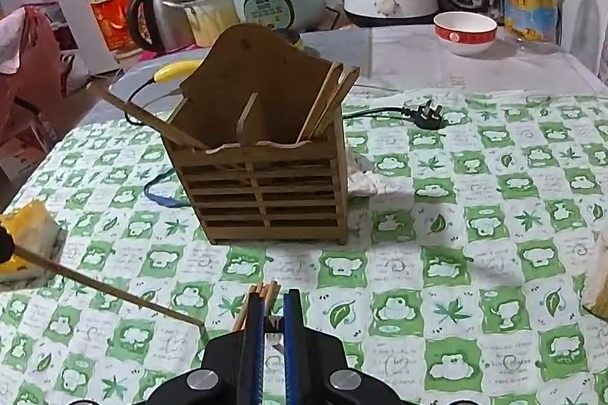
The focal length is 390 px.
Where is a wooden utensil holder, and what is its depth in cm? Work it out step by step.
Pixel: (268, 175)
Edges: (162, 129), (344, 141)
Size in the image = √((344 − 162)² + (141 − 129)²) = 182 px
Physical size ≈ 14.5 cm
Depth = focal length × physical size / size in the image = 390 × 14.5 / 182 = 31.1 cm
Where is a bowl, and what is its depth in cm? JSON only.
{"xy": [465, 33], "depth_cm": 55.9}
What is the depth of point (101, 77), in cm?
247.9
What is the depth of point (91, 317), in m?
0.356
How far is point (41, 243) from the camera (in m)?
0.424
